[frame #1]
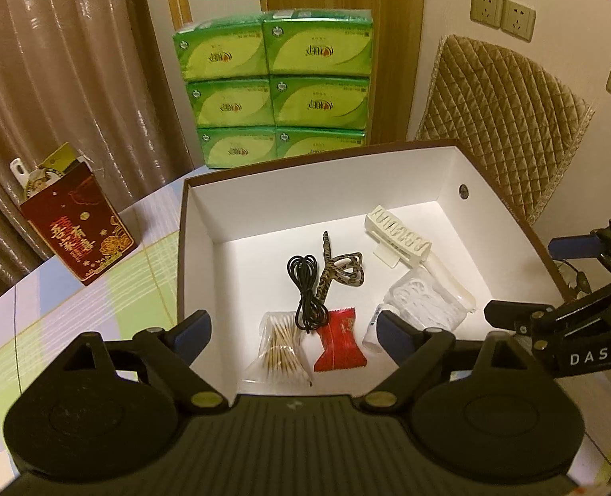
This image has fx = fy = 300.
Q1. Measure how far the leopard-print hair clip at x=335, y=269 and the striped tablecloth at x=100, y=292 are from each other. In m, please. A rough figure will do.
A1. 0.32

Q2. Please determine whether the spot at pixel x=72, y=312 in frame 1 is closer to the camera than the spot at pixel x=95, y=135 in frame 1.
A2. Yes.

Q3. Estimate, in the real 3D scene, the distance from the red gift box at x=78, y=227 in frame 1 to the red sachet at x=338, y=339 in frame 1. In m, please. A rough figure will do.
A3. 0.34

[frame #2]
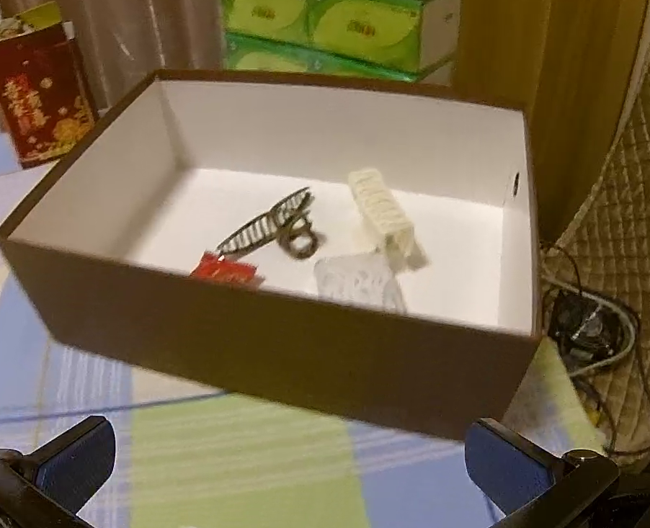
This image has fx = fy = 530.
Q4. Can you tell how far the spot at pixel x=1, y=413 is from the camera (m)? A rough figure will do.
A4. 0.35

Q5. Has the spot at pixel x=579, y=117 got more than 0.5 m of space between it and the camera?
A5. Yes.

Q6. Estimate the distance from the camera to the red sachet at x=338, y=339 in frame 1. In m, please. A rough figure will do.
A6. 0.30

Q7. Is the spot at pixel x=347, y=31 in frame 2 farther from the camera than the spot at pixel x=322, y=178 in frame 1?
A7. Yes.

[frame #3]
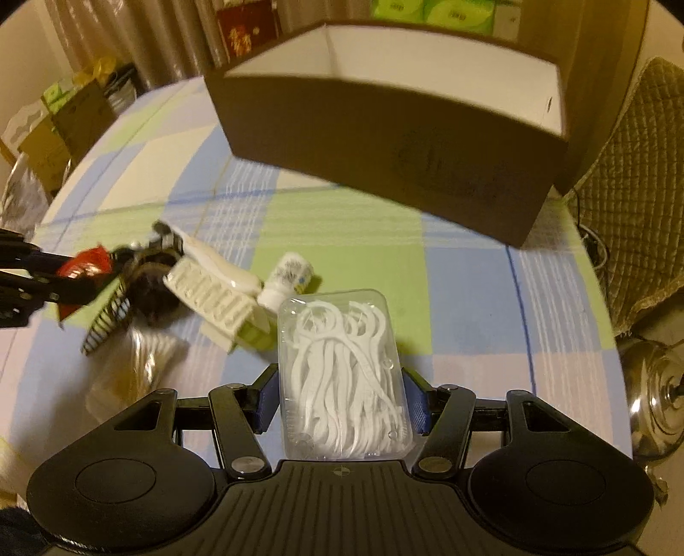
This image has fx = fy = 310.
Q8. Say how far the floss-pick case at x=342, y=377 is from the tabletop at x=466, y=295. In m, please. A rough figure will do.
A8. 0.16

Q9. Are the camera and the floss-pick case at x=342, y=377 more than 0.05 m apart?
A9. Yes.

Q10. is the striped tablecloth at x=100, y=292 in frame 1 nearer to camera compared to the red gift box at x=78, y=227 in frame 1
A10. No.

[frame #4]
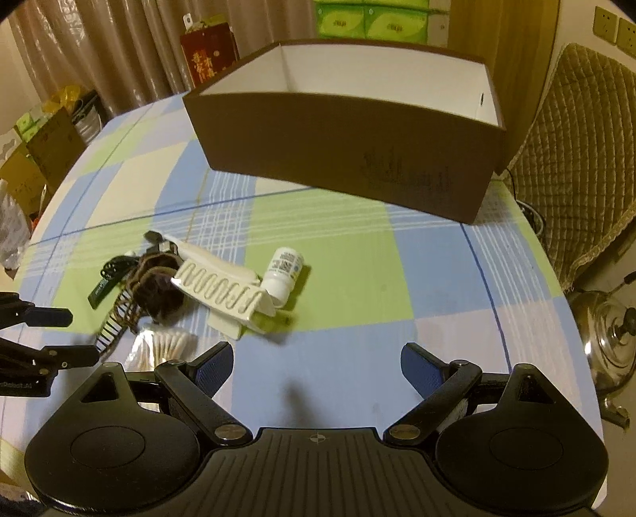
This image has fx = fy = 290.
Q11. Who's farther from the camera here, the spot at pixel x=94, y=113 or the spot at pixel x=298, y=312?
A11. spot at pixel x=94, y=113

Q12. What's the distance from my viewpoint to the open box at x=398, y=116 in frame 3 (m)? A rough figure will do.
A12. 0.20

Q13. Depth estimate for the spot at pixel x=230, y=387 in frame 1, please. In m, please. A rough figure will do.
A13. 0.28

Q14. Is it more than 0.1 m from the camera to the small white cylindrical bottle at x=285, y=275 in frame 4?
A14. Yes.

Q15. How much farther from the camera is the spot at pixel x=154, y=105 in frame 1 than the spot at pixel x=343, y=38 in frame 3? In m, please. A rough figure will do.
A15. 0.69

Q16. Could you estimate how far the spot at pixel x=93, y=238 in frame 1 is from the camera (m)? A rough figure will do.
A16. 0.32

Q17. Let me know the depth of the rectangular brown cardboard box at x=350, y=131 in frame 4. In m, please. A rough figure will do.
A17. 0.25

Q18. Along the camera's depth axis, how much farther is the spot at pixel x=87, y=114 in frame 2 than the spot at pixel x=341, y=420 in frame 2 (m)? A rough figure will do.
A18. 0.21

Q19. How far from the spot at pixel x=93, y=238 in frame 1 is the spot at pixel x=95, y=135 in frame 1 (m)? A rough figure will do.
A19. 0.97

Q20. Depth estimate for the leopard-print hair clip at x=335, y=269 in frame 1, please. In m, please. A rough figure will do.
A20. 0.34

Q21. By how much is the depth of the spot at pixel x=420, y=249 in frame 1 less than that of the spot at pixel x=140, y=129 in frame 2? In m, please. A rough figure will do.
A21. 0.14

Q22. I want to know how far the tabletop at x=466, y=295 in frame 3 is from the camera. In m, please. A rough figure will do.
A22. 0.23

